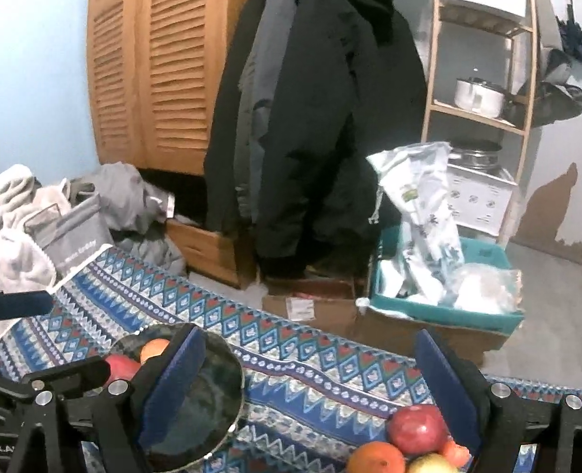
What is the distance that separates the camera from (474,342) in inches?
20.30

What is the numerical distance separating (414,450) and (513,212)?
1043 mm

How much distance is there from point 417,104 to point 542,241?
1.328 m

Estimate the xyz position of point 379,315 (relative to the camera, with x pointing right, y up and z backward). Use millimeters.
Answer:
(180, -161, -561)

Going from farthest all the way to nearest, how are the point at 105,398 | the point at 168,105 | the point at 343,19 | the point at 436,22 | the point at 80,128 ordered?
the point at 80,128 → the point at 168,105 → the point at 436,22 → the point at 343,19 → the point at 105,398

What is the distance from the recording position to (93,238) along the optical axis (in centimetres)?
61.1

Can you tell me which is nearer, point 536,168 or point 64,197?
point 64,197

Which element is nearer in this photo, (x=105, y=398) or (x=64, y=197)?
(x=105, y=398)

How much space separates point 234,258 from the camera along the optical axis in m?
0.961

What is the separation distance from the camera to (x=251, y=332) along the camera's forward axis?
0.440m

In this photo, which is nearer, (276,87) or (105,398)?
(105,398)

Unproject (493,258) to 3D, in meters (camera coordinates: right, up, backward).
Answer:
(0.540, -0.054, -0.644)

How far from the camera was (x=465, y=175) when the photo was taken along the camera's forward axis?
644mm

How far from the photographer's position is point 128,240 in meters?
0.891

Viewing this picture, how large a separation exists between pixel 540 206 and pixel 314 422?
167.4 centimetres

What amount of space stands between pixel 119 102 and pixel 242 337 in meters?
0.969

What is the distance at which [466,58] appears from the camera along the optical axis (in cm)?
73.0

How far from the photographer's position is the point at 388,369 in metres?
0.366

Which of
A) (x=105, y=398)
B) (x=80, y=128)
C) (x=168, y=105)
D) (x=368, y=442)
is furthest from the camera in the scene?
(x=80, y=128)

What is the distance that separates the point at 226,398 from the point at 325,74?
596mm

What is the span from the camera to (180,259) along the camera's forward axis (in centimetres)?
105.2

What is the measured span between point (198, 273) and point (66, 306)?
26.08 inches

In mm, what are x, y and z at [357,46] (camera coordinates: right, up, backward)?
(138, 420, -531)
